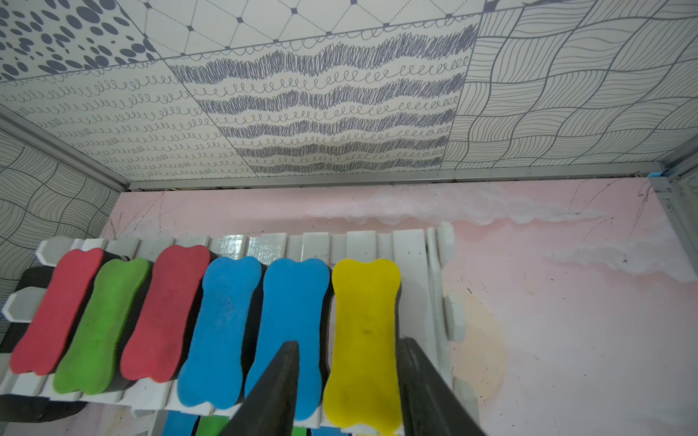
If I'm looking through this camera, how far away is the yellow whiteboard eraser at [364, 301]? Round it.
approx. 12 centimetres
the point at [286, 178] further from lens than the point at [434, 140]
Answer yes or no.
yes
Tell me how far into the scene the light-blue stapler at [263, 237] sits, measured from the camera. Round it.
I can't find the light-blue stapler in this picture.
